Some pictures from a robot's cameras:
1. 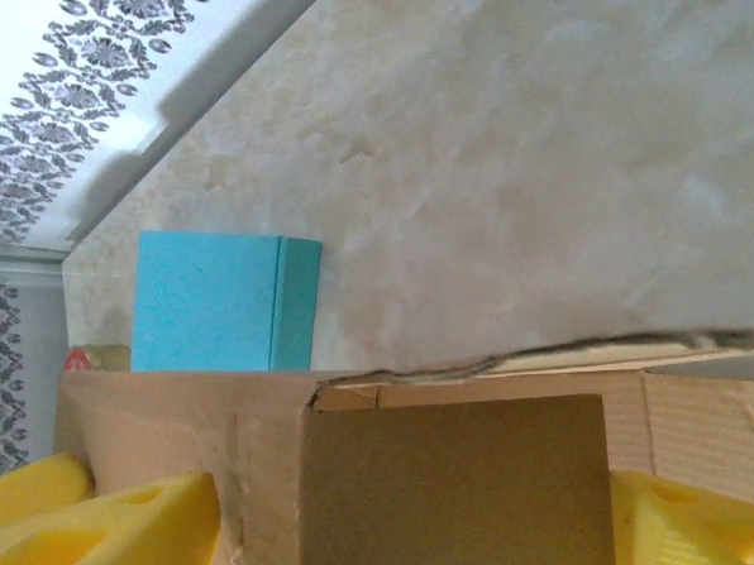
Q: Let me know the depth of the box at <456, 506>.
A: Approx. 76 millimeters
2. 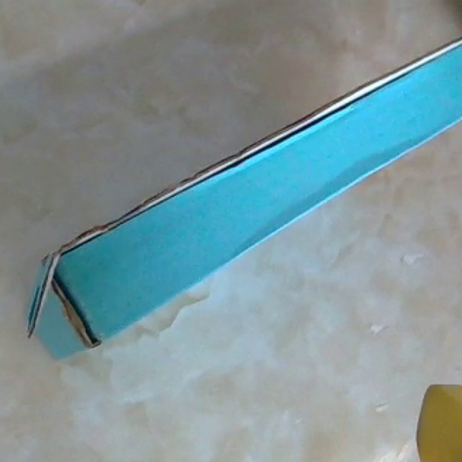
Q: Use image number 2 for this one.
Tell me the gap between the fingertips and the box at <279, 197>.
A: Approx. 96 millimeters
